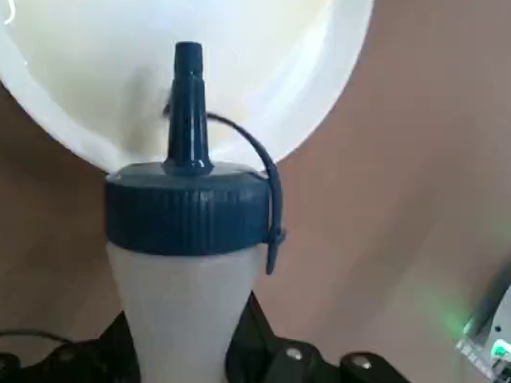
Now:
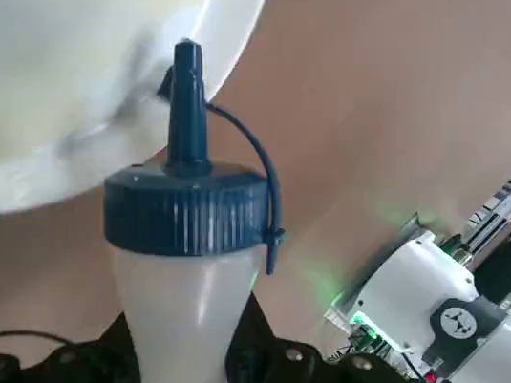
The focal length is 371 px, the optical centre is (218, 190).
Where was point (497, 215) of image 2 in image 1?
out of view
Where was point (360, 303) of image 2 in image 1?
[497, 329]
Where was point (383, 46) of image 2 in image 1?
[464, 47]
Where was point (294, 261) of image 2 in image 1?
[416, 271]
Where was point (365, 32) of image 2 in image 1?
[446, 37]
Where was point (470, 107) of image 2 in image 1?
out of view
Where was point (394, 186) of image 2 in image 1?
[505, 189]
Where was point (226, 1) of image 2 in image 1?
[341, 20]
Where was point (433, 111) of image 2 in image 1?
out of view
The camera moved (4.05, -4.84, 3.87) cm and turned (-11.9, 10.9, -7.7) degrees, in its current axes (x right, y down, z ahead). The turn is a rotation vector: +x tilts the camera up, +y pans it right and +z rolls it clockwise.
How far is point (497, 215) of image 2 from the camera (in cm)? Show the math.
Match in image 1: out of view, so can't triangulate
Depth by eye ~ 125.4 cm
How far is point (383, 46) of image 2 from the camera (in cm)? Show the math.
Match in image 1: (464, 47)
Lens distortion: small
Without the rotation = (464, 47) rotated by (11.9, -10.9, 7.7) degrees = (411, 2)
Disparity in y = 2 - 46 = -44 px
Pixels from centre = 2 - 190 = -188 px
Depth = (focal length * move down - pixels from centre * move ahead) / disparity = (371 * (-4.84) - (-188) * 3.87) / (-44) = (-1795.64 - (-727.56)) / (-44) = -1068.08 / (-44) = 24.3 cm
